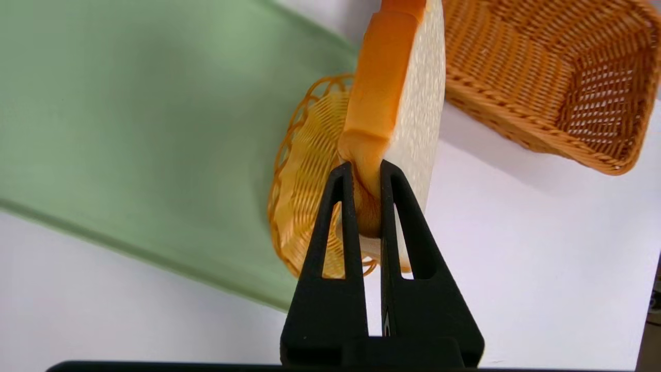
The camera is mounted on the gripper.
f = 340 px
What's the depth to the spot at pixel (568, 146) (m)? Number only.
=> 0.305
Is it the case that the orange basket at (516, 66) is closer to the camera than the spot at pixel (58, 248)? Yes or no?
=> no
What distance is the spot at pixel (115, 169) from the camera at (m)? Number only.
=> 0.286
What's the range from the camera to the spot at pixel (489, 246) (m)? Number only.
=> 0.373
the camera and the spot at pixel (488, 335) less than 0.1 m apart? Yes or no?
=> no
